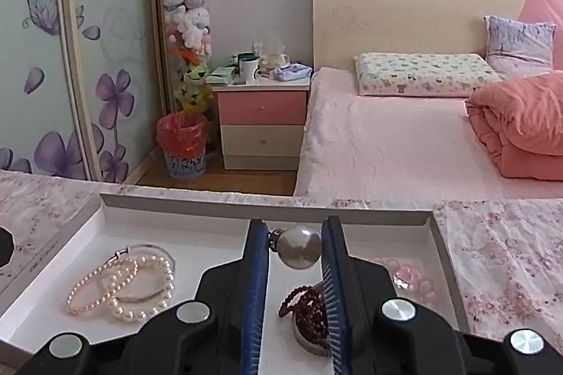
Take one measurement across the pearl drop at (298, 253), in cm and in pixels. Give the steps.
Physical size: about 1.4 cm
Edges: (295, 226), (300, 270)
Size in pixels = sqrt((300 - 295)^2 + (270 - 226)^2) = 44 px
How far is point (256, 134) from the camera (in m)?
2.093
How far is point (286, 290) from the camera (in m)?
0.314
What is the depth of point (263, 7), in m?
2.230
